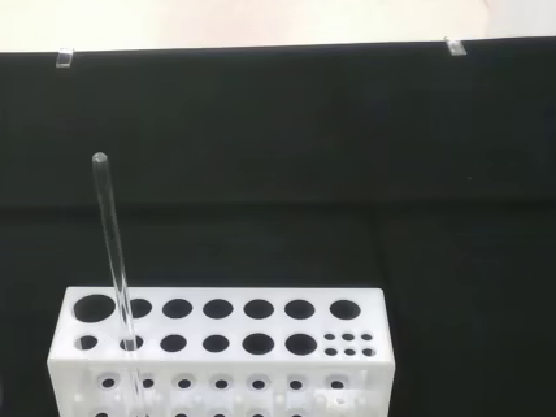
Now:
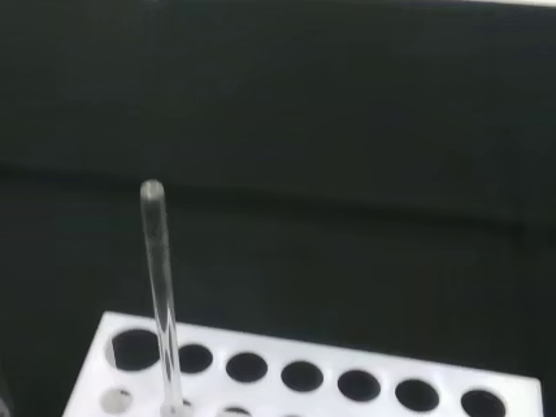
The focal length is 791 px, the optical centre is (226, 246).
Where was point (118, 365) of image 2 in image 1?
[84, 319]
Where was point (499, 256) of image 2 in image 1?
[361, 228]
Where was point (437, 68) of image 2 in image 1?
[301, 99]
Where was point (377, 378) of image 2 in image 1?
[271, 303]
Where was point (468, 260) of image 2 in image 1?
[338, 234]
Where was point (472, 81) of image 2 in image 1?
[329, 106]
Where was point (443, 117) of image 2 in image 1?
[309, 134]
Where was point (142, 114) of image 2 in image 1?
[69, 159]
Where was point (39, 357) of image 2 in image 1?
[15, 344]
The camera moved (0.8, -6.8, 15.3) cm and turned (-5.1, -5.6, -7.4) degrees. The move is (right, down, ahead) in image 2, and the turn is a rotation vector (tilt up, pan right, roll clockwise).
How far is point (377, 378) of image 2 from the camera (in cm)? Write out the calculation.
In image 1: (271, 303)
Lens distortion: small
With the camera's turn undone = (271, 303) rotated by (5.1, 5.6, 7.4) degrees = (346, 243)
Disparity in y = 243 − 378 = -135 px
Pixels from centre = 243 − 246 = -3 px
Depth = (focal length × move down − pixels from centre × move ahead) / disparity = (791 × (-6.8) − (-3) × 15.3) / (-135) = (-5378.8 − (-45.9)) / (-135) = -5332.9 / (-135) = 39.5 cm
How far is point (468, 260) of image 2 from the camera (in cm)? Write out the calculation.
In image 1: (338, 234)
Lens distortion: small
With the camera's turn undone = (338, 234) rotated by (5.1, 5.6, 7.4) degrees = (424, 183)
Disparity in y = 183 − 260 = -77 px
Pixels from centre = 183 − 246 = -63 px
Depth = (focal length × move down − pixels from centre × move ahead) / disparity = (791 × (-6.8) − (-63) × 15.3) / (-77) = (-5378.8 − (-963.9)) / (-77) = -4414.9 / (-77) = 57.3 cm
